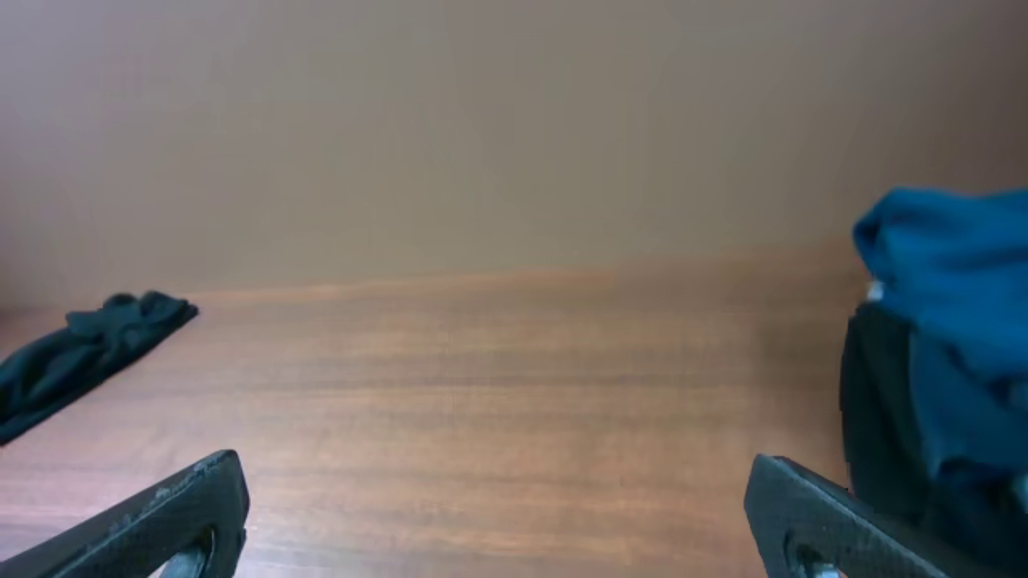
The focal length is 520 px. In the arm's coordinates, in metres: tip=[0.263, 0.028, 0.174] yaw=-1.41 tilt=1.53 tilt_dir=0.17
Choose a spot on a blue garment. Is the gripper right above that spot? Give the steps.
Blue garment: at (940, 241)
Going straight down, the gripper lands: below the picture
Error right in the picture ≈ 0.230 m
Error up in the picture ≈ 0.201 m
Picture right, in the arm's axes = (cos(yaw), sin(yaw)) = (cos(-1.41), sin(-1.41)) = (0.160, -0.987)
Picture up, in the arm's axes = (-sin(yaw), cos(yaw)) = (0.987, 0.160)
Move = error right * picture right + error up * picture up = 0.230 * (0.160, -0.987) + 0.201 * (0.987, 0.160) = (0.235, -0.195) m
New position = tip + move = (0.263, 0.028) + (0.235, -0.195) = (0.498, -0.167) m
Distance to move = sqrt(0.235^2 + (-0.195)^2) = 0.305 m
Lined up (within 0.02 m)? 0.305 >= 0.02, so no
